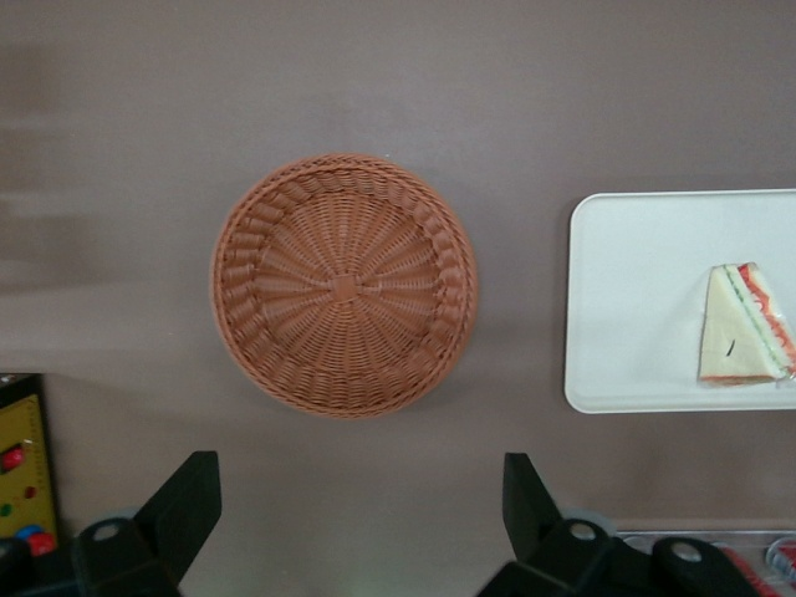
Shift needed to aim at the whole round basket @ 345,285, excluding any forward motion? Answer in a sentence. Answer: The offset is 5.1 centimetres left and 0.8 centimetres up.
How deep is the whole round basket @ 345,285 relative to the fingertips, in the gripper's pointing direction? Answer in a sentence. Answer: The whole round basket @ 345,285 is 40.8 centimetres ahead.
